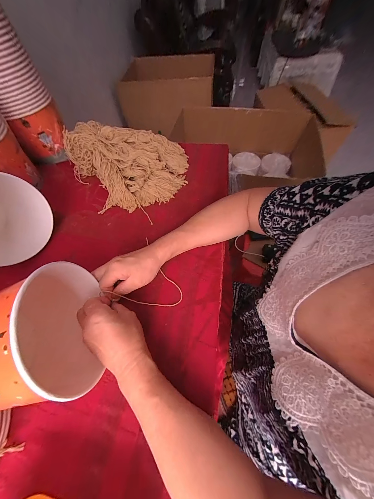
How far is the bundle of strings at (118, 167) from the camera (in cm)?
45.8
